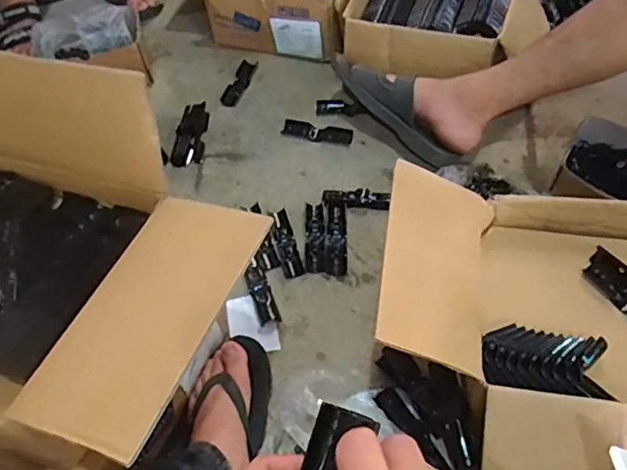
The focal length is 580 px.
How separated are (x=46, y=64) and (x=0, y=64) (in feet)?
0.182

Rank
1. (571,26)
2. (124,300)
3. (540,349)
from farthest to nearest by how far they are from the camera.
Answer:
(571,26), (540,349), (124,300)

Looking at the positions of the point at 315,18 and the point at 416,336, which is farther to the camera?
the point at 315,18

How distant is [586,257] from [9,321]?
28.05 inches

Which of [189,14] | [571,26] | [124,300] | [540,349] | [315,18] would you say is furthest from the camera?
[189,14]

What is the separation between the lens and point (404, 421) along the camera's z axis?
727mm

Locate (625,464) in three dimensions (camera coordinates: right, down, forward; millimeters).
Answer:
(275, 202, 498)

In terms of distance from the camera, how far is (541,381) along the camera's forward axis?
2.116 feet

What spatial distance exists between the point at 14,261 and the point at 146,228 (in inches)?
5.78

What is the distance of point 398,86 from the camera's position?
0.968 meters

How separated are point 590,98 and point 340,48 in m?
0.485

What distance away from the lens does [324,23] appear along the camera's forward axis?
1105 millimetres

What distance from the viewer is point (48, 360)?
1.740ft

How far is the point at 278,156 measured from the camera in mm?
1041

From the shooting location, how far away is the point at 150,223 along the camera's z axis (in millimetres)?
628

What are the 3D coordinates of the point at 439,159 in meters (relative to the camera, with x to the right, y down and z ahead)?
(0.215, -0.128, 0.976)

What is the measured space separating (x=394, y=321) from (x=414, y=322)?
0.025 metres

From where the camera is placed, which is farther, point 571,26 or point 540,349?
point 571,26

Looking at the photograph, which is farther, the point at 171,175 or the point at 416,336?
the point at 171,175

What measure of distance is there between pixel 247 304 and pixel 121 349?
1.132ft

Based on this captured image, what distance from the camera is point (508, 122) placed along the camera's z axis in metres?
1.046

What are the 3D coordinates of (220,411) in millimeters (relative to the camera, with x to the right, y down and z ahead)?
(-110, 210, 691)

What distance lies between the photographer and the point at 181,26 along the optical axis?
1294 millimetres
